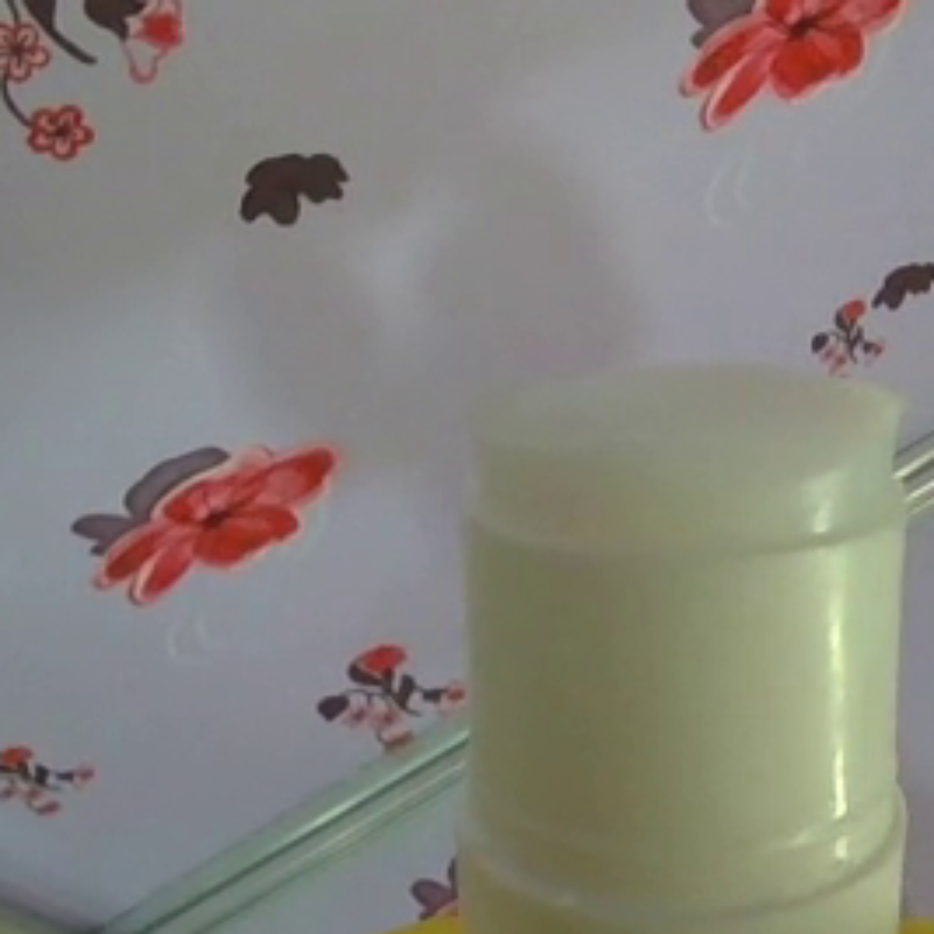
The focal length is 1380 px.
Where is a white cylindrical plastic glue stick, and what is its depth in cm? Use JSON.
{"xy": [680, 837], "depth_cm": 6.6}
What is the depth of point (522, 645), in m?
0.068
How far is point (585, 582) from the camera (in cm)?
6.5
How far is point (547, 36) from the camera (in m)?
0.535
